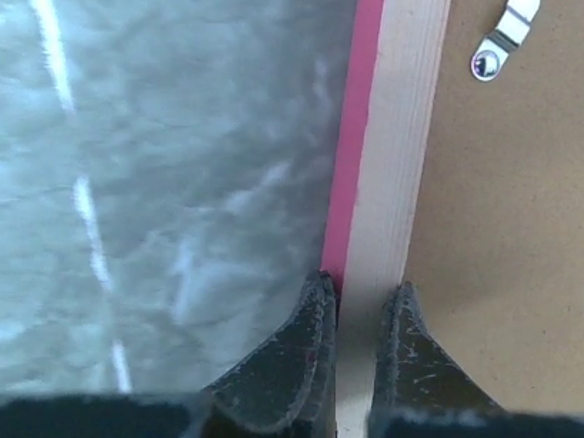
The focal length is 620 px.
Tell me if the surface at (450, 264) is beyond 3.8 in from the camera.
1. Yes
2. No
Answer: 1. Yes
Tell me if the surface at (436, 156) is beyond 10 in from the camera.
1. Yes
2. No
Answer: 2. No
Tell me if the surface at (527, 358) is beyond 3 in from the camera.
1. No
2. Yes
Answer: 2. Yes
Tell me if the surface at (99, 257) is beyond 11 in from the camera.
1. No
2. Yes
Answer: 1. No
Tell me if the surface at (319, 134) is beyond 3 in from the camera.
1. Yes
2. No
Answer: 1. Yes
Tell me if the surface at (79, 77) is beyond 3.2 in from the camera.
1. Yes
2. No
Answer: 1. Yes
